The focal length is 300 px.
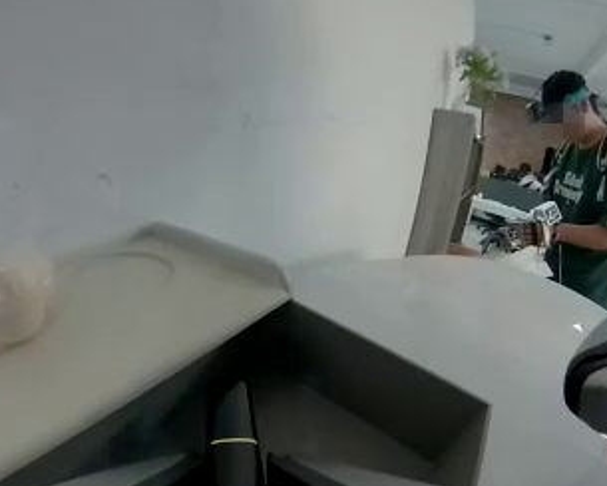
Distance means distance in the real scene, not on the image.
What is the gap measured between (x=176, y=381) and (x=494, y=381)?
0.836ft

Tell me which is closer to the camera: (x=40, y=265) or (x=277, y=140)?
(x=40, y=265)

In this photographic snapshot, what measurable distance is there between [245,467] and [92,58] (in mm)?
250

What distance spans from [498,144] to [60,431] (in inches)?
220.09

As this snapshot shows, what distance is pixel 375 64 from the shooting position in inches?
20.63

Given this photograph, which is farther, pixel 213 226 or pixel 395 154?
pixel 395 154

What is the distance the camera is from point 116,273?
16.2 centimetres

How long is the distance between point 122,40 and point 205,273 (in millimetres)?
177

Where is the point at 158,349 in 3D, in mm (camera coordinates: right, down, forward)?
(-59, 43, 109)

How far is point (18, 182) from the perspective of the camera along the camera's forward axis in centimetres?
13.7

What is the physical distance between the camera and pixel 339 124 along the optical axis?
0.460 metres

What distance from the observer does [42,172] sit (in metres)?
0.149

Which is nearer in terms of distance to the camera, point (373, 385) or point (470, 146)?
point (373, 385)

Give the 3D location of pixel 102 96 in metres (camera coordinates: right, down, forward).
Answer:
(-0.130, -0.108, 0.174)

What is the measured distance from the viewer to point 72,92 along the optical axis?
156 millimetres

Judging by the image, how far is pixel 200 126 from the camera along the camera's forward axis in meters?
0.252

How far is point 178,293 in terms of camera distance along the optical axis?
0.492 ft

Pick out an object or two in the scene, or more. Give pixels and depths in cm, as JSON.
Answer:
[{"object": "slim dark makeup tube", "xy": [231, 445], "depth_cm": 9.2}]
